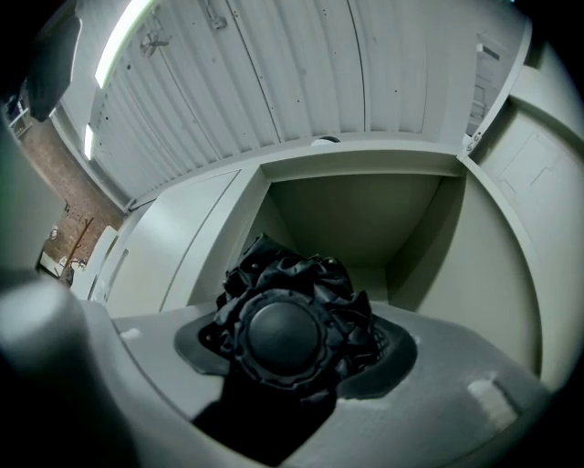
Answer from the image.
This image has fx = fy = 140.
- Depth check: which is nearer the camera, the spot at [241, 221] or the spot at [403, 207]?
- the spot at [241, 221]
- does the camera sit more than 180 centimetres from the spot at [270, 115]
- no
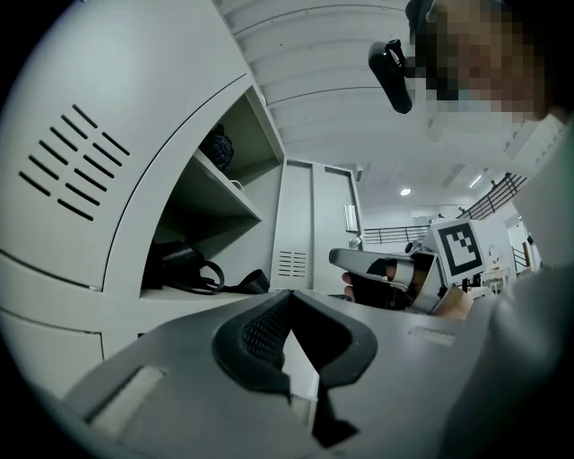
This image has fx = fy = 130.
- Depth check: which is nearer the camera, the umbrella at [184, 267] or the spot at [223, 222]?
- the umbrella at [184, 267]
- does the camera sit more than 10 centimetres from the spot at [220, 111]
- yes
